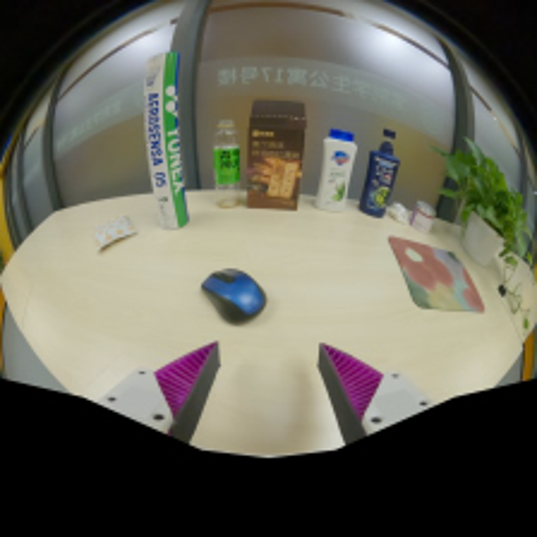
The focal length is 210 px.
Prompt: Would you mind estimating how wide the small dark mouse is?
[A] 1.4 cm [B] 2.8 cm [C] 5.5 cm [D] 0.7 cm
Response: C

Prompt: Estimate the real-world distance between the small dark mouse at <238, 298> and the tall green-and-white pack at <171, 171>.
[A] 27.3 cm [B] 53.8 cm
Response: A

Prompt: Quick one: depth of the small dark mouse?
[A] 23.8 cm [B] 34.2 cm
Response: A

